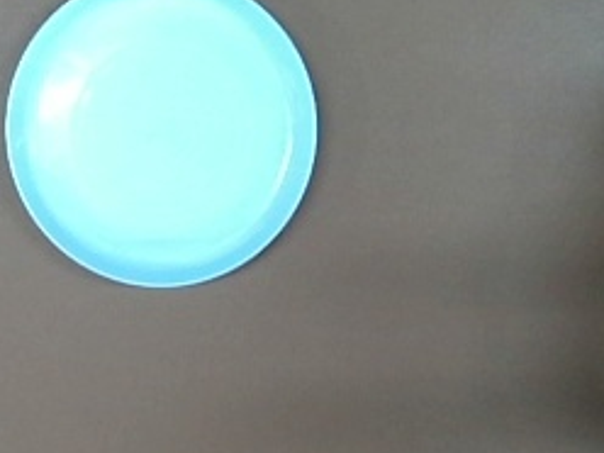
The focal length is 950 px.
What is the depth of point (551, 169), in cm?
58.9
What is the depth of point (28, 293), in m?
0.603
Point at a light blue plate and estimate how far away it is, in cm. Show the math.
Location: (161, 103)
Edge pixels: (6, 129), (315, 129)
Size in pixels = 315 - 6 = 309 px
True size: about 18.7 cm
Depth = focal length * true size / size in pixels = 950 * 18.7 / 309 = 57.5 cm
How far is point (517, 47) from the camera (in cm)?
57.5
